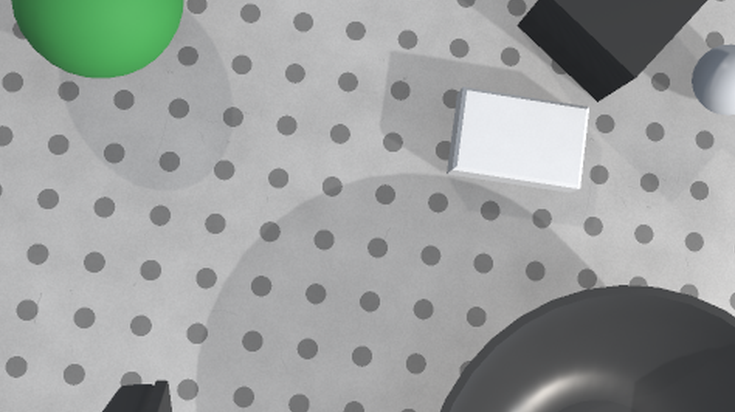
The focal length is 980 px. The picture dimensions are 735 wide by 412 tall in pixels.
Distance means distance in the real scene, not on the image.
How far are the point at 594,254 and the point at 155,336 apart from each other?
0.543 ft

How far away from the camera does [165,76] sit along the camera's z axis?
365 mm

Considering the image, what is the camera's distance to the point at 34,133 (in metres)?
0.359

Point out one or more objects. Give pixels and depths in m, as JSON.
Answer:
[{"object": "block", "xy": [518, 140], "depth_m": 0.356}]

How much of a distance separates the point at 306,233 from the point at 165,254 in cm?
5.2

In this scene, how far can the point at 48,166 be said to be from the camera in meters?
0.359

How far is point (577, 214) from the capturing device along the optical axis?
1.219 ft

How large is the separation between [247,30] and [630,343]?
0.183 meters

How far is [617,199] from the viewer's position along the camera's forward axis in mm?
373

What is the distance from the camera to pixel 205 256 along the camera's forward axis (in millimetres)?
360

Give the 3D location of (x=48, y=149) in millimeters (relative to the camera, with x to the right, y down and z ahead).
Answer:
(-116, -21, 359)

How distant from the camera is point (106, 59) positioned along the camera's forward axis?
0.323 metres

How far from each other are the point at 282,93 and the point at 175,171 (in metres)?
0.049

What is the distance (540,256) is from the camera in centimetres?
36.9

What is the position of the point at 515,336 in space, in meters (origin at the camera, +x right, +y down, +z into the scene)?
(0.050, 0.044, 0.330)
